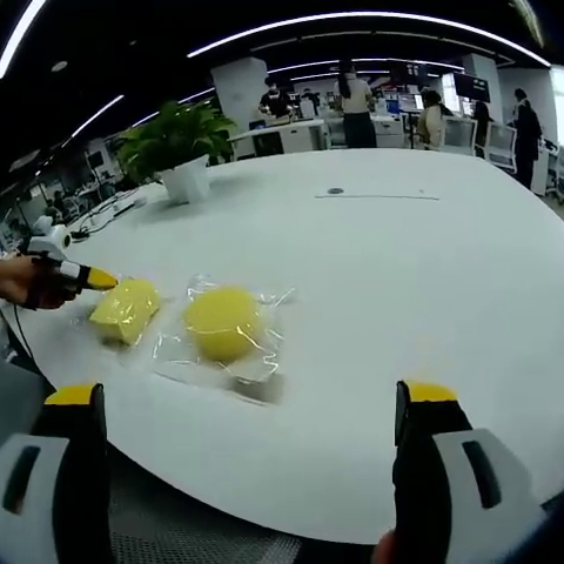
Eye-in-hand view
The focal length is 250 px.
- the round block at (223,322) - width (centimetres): 7.7
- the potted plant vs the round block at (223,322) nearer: round block
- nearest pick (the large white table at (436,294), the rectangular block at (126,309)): large white table
